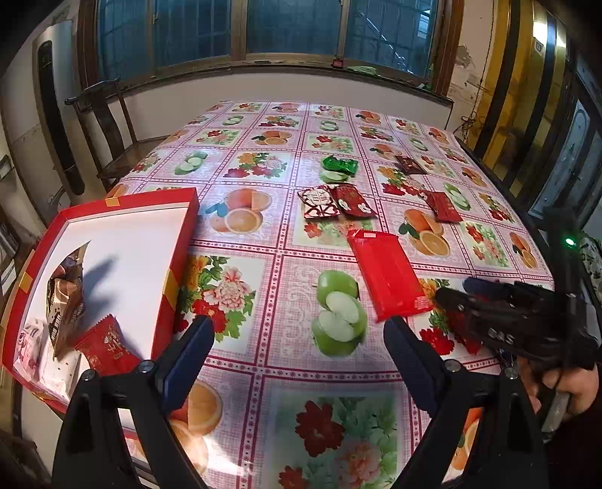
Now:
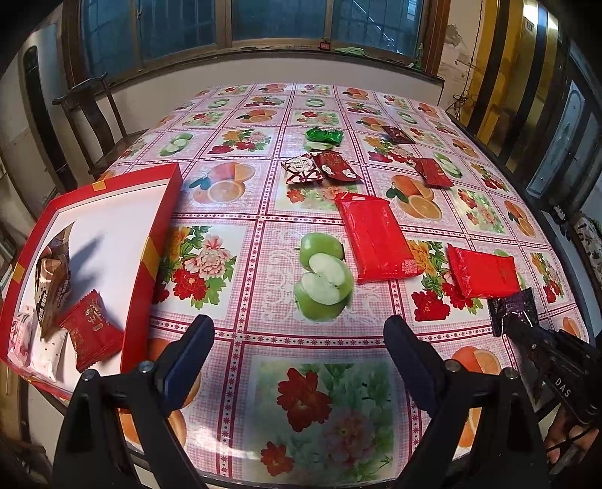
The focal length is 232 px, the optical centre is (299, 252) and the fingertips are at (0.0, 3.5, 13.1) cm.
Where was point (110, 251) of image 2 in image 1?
[125, 275]
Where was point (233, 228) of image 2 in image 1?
[252, 261]
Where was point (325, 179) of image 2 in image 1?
[341, 214]
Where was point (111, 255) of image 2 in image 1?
[127, 279]
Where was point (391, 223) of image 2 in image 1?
[403, 261]
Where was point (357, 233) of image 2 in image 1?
[371, 271]
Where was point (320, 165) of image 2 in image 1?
[336, 199]
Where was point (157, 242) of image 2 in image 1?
[177, 273]
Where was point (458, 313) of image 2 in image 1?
[461, 348]
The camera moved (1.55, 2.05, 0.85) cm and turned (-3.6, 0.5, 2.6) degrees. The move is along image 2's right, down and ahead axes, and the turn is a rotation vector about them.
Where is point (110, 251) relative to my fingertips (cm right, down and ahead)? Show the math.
Match in image 1: (125, 275)
Lens distortion: too large to triangulate
Estimated depth: about 18.1 cm
Right of the camera: about -19.6 cm
Down from the camera: about -0.1 cm
From the fingertips = (right, down, depth) - fingertips = (-19.6, -0.1, 18.1) - (0.0, 3.5, 13.1) = (-19.6, -3.6, 5.0) cm
Would the fingertips close on that exact spot? no
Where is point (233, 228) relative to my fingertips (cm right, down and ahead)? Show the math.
Match in image 1: (252, 261)
Lens distortion: small
Corrected for the turn = (252, 261) rotated by (3.6, -0.5, -2.6) degrees = (250, 249)
Disparity in y = 249 - 228 = 21 px
Pixels from centre = 249 - 252 = -3 px
Depth = (focal length * move down - pixels from centre * move ahead) / disparity = (232 * 2.05 - (-3) * 0.85) / 21 = (475.6 - (-2.55)) / 21 = 478.15 / 21 = 22.8 cm
Right of the camera: about -6.7 cm
Down from the camera: about -2.5 cm
From the fingertips = (right, down, depth) - fingertips = (-6.7, -2.5, 22.8) - (0.0, 3.5, 13.1) = (-6.7, -6.0, 9.7) cm
Would the fingertips close on that exact spot? no
